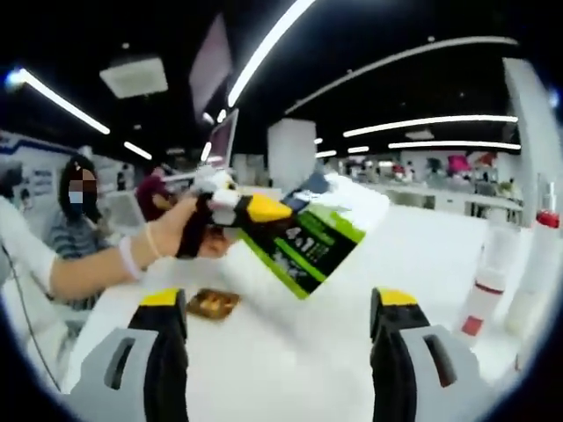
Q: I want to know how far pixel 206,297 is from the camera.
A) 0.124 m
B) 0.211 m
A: B
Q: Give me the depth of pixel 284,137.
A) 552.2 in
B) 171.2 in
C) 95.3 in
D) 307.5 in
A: B
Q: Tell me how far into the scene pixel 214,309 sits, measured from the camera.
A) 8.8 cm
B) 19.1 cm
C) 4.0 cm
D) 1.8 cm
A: B
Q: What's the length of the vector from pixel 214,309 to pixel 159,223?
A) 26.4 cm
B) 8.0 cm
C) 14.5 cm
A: C
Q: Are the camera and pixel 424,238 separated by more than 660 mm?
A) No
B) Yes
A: A
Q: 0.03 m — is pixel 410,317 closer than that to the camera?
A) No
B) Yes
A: A
